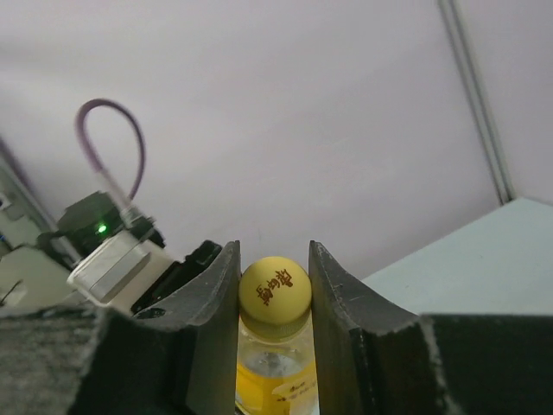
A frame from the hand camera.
Which is the far one, the spot at pixel (391, 279) or the spot at pixel (345, 295)?
the spot at pixel (391, 279)
How far from the camera would you say the spot at pixel (51, 181) is?
0.764 m
How much greater is the camera distance to the spot at pixel (177, 61) than to the spot at pixel (38, 379)?
0.693 m
What's the length of the vector from the spot at pixel (38, 379) to the spot at pixel (391, 279)?
0.836 m
Depth of the spot at pixel (17, 199) from the viewer?
0.734 m
